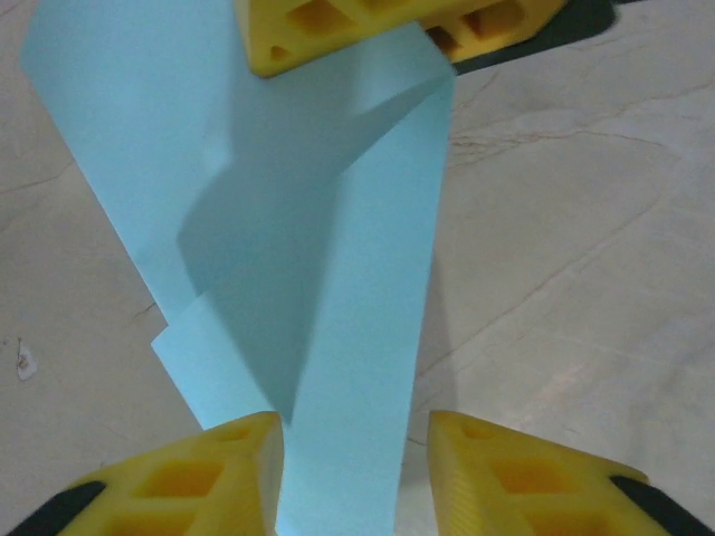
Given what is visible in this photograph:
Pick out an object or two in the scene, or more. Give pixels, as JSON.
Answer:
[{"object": "paper plane", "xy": [335, 223]}]

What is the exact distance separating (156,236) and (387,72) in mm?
81

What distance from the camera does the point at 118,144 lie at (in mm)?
126

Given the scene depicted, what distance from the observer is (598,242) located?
0.460 feet

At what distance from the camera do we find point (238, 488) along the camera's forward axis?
6.3cm

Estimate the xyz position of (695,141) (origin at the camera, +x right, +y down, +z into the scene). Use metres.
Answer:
(0.117, -0.044, 0.148)

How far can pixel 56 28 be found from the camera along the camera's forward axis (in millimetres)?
131

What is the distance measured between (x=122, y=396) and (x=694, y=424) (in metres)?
0.172

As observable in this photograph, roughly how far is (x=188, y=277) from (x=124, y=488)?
6.8cm

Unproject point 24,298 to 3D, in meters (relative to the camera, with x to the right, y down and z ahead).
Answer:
(-0.096, 0.009, 0.127)

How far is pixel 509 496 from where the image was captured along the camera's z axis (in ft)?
0.197

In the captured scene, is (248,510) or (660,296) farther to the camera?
(660,296)

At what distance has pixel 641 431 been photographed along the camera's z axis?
5.21 inches

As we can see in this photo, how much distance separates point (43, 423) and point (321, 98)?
0.385 feet

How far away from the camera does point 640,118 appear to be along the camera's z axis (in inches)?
5.82

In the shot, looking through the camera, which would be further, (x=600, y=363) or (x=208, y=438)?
(x=600, y=363)

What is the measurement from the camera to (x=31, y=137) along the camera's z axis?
134mm

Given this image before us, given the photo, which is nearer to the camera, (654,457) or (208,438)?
(208,438)
